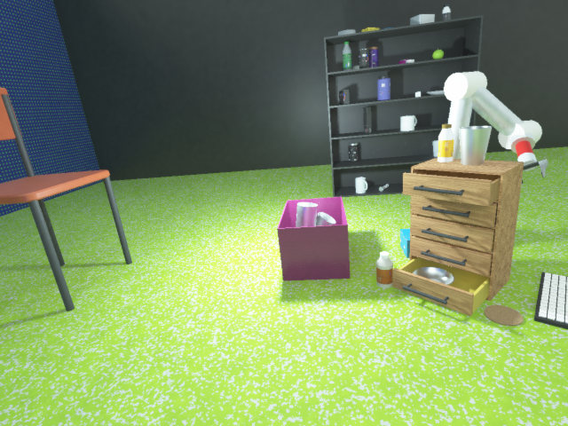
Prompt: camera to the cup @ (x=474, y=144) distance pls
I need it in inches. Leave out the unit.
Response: 39.9

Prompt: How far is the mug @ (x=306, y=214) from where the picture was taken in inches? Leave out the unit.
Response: 53.6

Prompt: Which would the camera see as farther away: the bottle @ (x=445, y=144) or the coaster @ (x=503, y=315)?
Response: bottle

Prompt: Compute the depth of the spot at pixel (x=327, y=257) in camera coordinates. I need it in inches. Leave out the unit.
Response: 48.6

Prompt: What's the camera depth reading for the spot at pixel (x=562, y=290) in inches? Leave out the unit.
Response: 40.2

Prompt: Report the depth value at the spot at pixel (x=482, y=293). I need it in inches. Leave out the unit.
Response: 39.5

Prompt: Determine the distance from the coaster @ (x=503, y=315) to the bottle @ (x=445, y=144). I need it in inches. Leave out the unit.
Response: 22.2

